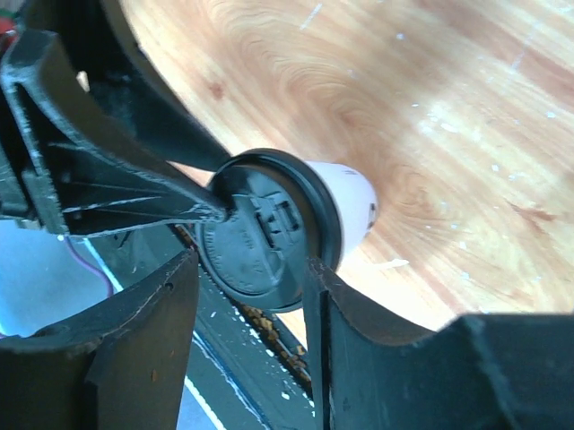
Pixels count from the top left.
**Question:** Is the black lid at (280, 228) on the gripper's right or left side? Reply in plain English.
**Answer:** Right, that's it.

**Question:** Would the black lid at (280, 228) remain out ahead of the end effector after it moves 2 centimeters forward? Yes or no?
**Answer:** yes

